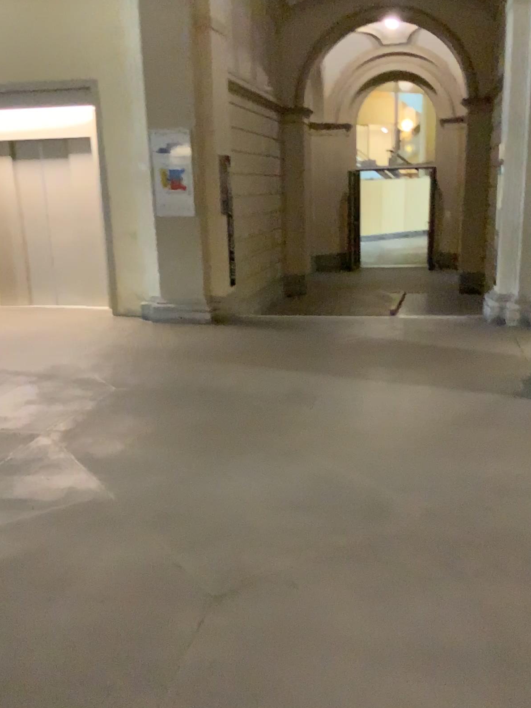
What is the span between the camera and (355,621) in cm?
247

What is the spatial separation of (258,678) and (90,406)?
307cm

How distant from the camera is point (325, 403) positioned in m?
4.88

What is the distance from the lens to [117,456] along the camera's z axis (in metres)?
4.05

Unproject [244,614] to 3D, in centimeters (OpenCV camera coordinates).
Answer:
(-7, 93, 253)

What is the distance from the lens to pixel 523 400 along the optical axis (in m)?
4.82

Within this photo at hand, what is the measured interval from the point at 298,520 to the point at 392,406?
1753 mm

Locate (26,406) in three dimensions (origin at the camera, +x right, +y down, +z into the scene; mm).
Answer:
(-1666, 369, 4991)

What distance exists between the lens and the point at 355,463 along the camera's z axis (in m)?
3.85

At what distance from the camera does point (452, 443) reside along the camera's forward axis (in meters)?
4.08

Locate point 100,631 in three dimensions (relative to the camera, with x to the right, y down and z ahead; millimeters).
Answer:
(-571, 963, 2464)

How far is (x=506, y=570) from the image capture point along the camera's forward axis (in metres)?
2.75

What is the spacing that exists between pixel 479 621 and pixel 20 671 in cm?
154

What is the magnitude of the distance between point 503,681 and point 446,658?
189 mm

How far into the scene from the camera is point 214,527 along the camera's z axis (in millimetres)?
3180

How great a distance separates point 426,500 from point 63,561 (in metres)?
1.67

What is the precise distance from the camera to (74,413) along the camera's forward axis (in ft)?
15.8

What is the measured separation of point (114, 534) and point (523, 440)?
7.85ft
